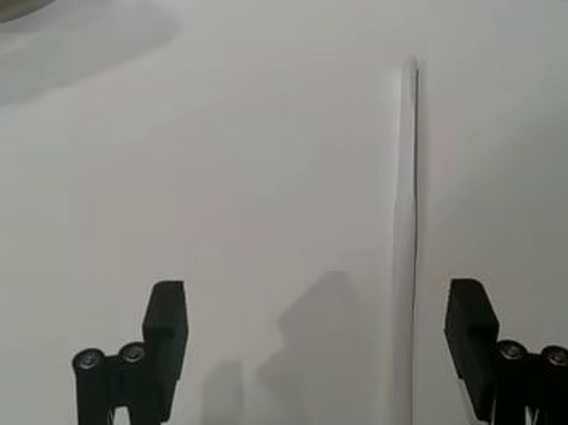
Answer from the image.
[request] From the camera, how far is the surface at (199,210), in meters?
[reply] I'd say 0.265 meters.
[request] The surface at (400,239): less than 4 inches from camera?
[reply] no
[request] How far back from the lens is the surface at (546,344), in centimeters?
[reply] It's 22.2 centimeters away.
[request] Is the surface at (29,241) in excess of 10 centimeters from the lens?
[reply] yes
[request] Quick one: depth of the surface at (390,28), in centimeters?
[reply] It's roughly 35.4 centimeters from the lens.
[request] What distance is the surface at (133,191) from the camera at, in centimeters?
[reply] 27.2 centimeters or so.
